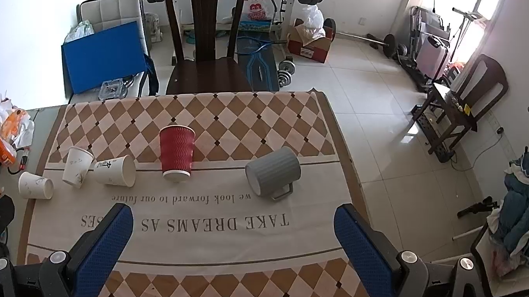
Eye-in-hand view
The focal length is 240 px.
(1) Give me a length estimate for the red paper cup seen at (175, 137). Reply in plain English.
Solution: I'd put the red paper cup seen at (175, 137) at 13.2 cm.
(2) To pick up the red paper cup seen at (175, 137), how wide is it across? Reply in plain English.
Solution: 7.6 cm wide.
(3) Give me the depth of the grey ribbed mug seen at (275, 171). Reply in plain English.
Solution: 50.1 cm.
